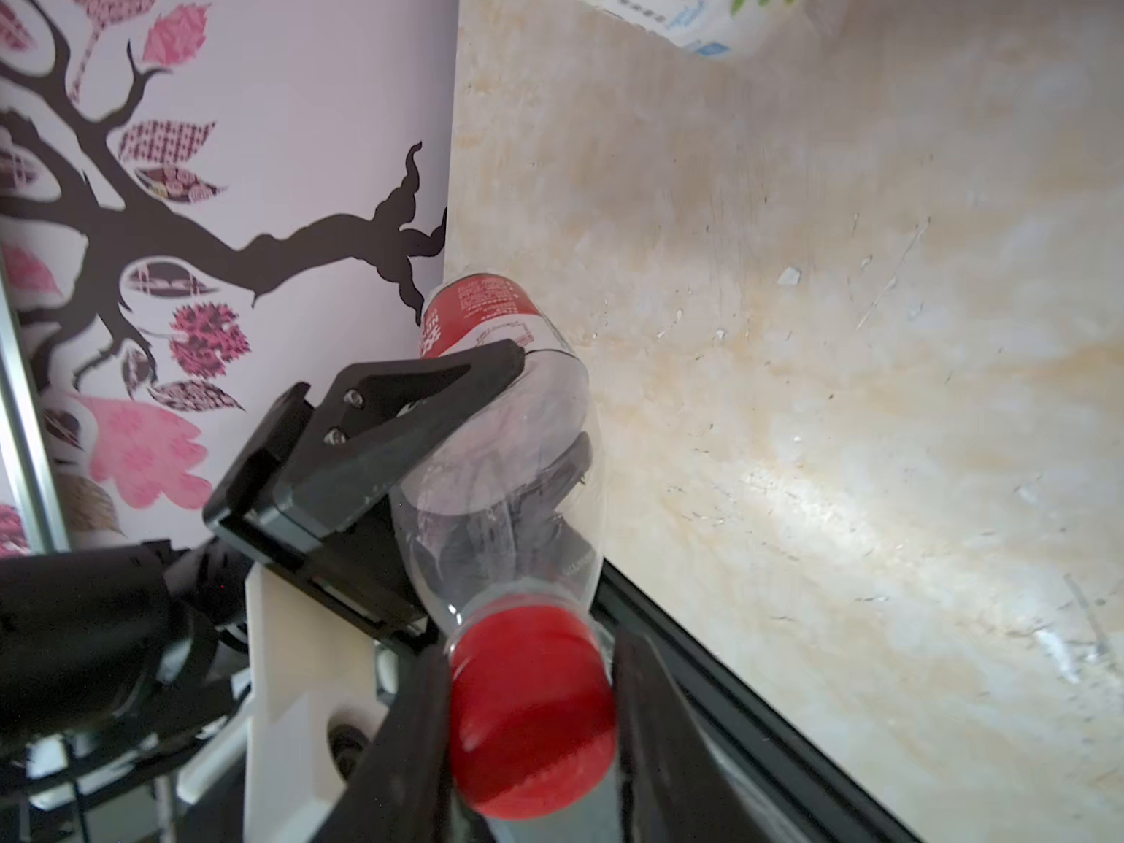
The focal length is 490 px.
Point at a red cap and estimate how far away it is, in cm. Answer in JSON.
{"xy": [533, 695], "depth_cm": 7.8}
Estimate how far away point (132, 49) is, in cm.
45.5
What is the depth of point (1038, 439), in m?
0.217
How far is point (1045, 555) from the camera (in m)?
0.219
